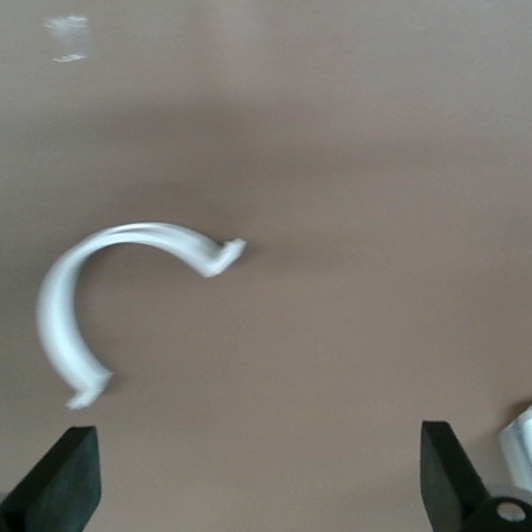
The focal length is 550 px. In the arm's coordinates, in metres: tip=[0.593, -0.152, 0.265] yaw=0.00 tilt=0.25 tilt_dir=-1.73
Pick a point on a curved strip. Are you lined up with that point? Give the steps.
Curved strip: at (58, 307)
Going straight down, the gripper lands at: (296, 193)
Error right in the picture ~ -0.193 m
Error up in the picture ~ -0.089 m
Picture right, in the arm's axes = (cos(yaw), sin(yaw)) = (cos(0.00), sin(0.00)) = (1.000, 0.000)
Picture up, in the arm's axes = (-sin(yaw), cos(yaw)) = (0.000, 1.000)
Move = error right * picture right + error up * picture up = -0.193 * (1.000, 0.000) + (-0.089) * (0.000, 1.000) = (-0.193, -0.089) m
Goal = tip + move = (0.593, -0.152) + (-0.193, -0.089) = (0.400, -0.241) m
Distance to move = sqrt((-0.193)**2 + (-0.089)**2) = 0.213 m
Lined up (within 0.02 m)? 0.213 >= 0.02, so no
